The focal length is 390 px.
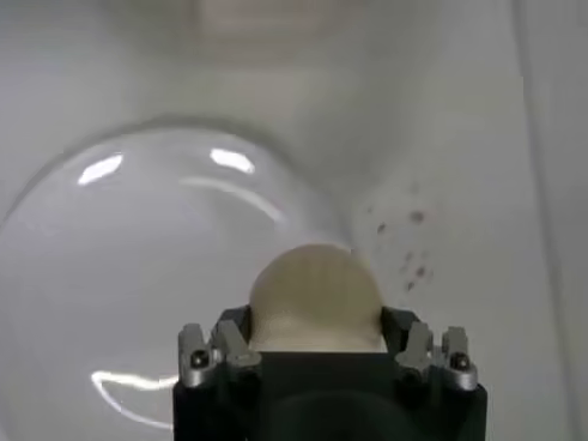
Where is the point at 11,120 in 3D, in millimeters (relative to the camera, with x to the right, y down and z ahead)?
(-258, -91, 358)

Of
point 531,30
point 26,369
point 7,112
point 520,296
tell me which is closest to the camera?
point 26,369

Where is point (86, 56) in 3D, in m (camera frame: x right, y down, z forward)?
(-0.197, -0.156, 0.374)

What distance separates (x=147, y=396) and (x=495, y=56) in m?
0.50

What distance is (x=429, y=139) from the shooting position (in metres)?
0.42

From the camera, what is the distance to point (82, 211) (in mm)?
344

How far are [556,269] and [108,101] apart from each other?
49.6 cm

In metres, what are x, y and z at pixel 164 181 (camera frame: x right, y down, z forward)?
(-0.118, -0.035, 0.359)

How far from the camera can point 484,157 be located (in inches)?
16.74

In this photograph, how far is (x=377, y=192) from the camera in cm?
40.3

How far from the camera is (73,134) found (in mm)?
364

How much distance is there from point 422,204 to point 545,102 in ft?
0.64

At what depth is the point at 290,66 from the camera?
403 millimetres

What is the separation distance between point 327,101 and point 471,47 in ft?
0.60

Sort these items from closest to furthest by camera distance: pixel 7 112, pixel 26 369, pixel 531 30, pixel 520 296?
pixel 26 369 < pixel 7 112 < pixel 520 296 < pixel 531 30

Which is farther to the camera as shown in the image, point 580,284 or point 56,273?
point 580,284

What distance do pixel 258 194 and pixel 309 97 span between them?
118mm

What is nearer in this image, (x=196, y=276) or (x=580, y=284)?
(x=196, y=276)

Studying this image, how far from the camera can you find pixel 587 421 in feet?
1.35

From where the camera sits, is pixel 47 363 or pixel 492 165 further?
pixel 492 165

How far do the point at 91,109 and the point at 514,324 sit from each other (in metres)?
0.48

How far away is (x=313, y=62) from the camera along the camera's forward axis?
1.335ft

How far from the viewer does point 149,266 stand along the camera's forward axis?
1.171ft
